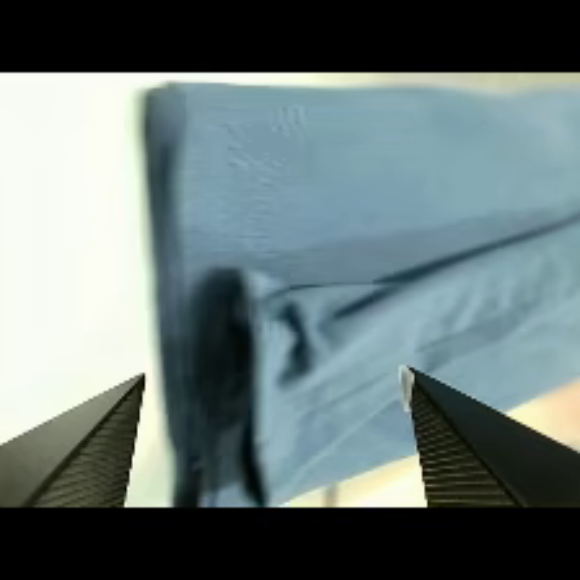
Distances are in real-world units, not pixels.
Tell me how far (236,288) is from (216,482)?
83 millimetres

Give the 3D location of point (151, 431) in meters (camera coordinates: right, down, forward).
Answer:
(-0.044, 0.048, 0.229)

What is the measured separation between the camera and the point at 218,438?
24.6 cm

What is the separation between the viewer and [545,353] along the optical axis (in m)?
0.361

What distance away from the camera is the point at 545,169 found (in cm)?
30.9

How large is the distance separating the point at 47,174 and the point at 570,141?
256 mm

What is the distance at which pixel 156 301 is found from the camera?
0.215 meters

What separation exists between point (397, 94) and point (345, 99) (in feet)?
0.087

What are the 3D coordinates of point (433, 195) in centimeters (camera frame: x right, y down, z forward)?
(7.2, -4.6, 27.3)

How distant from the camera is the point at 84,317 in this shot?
0.202 meters

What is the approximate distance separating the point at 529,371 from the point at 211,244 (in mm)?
229

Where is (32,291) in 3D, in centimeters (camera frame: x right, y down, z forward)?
(-7.3, -0.3, 19.0)

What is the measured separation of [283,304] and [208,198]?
5.3 cm

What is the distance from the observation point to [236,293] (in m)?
0.230

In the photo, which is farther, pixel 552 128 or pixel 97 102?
pixel 552 128

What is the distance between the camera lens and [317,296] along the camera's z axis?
24.8 cm

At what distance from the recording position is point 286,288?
241 millimetres

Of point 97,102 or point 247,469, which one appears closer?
point 97,102

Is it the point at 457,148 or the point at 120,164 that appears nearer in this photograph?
the point at 120,164

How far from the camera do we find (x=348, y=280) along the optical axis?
0.258 m

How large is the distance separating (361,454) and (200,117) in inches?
6.92
